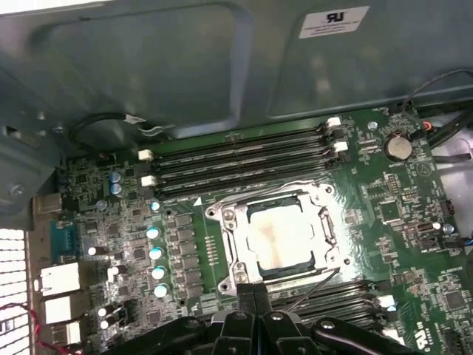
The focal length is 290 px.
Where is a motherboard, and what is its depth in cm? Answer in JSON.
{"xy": [279, 205], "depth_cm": 22.3}
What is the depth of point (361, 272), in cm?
22.0
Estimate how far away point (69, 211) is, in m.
0.207
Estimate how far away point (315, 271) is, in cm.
21.6
